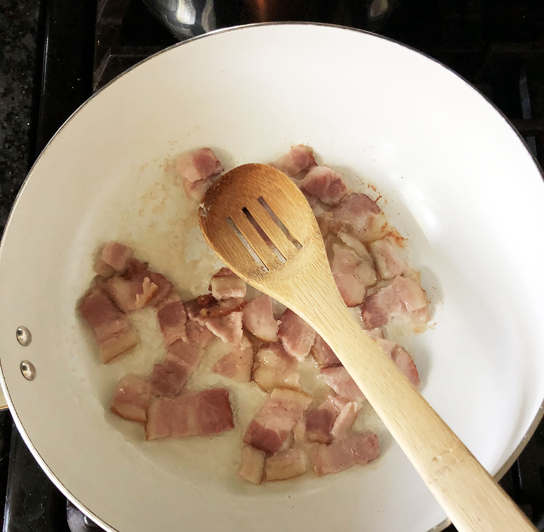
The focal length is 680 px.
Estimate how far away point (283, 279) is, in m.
0.355
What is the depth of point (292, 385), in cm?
37.1
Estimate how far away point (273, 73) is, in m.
0.380
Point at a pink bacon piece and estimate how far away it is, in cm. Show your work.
Pixel: (190, 415)
Edges: (146, 423), (231, 408)
Apparent size = √((231 − 146)² + (423 − 408)²) = 86 px
Physical size ≈ 4.6 cm
Distance from the camera = focal length × physical size ÷ apparent size = 680 × 4.6 ÷ 86 = 36.4 cm
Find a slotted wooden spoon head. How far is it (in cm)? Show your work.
Pixel: (254, 204)
Edges: (220, 178), (338, 297)
Apparent size = √((338 − 220)² + (297 − 178)²) = 168 px
Physical size ≈ 9.2 cm
Distance from the camera = focal length × physical size ÷ apparent size = 680 × 9.2 ÷ 168 = 37.2 cm
